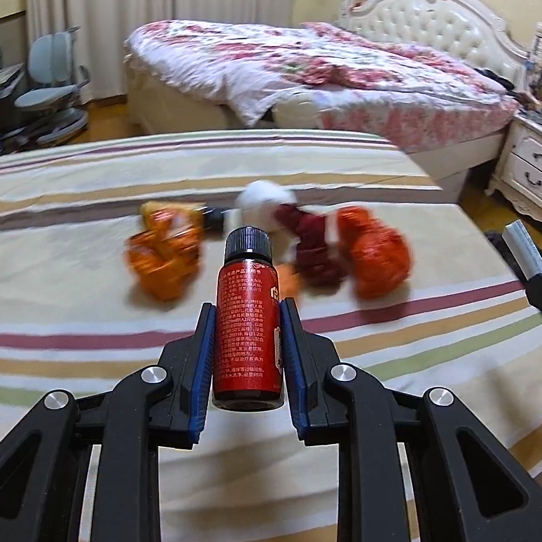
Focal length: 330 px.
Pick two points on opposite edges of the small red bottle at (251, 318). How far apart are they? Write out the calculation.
Physical span ≈ 2.1 cm
Opposite edges: (216, 320), (278, 317)
Span in pixels = sqrt((278 - 216)^2 + (320 - 317)^2) = 62 px
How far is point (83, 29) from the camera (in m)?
1.983
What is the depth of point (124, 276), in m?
0.222
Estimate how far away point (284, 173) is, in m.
0.344
